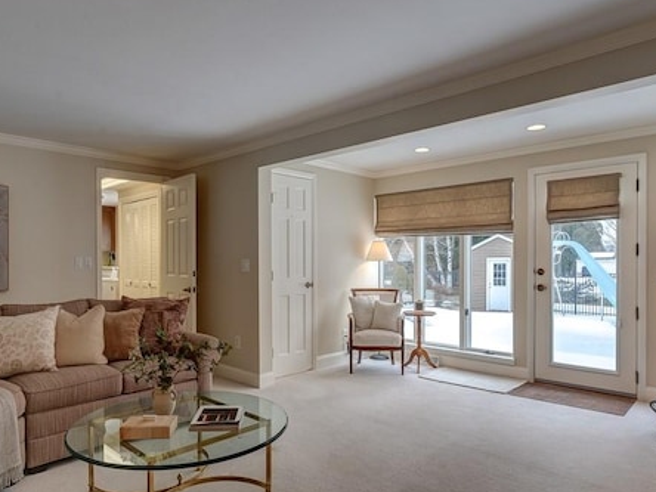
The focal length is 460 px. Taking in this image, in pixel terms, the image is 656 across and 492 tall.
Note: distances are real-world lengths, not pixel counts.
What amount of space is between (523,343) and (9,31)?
4893 millimetres

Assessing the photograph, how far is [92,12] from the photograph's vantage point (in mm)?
2177

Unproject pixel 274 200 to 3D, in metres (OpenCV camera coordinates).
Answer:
(-0.57, -0.47, 4.79)

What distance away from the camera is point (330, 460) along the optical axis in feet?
8.98

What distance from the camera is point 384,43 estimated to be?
8.53 feet

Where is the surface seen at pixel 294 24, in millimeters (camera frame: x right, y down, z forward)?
(-172, -1098, 2356)

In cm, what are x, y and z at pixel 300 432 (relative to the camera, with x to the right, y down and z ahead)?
(-20, 132, 319)

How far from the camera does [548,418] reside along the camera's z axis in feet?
11.8

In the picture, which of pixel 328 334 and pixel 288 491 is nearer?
pixel 288 491

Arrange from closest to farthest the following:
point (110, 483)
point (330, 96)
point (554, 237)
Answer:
1. point (110, 483)
2. point (330, 96)
3. point (554, 237)

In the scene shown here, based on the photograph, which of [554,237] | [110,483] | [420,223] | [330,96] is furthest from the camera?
[420,223]

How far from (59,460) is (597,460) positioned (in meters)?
3.27

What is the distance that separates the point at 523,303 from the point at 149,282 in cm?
451

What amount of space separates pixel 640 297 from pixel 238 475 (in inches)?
148

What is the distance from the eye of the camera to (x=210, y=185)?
5040mm

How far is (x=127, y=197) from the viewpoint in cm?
643

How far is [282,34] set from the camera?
2.45 meters

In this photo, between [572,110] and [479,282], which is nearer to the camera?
[572,110]

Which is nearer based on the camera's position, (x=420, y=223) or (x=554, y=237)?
(x=554, y=237)

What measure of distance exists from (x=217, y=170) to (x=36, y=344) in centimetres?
270

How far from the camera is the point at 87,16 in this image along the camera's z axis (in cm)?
221

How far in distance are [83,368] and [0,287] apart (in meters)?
1.81

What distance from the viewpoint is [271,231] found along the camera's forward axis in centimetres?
463
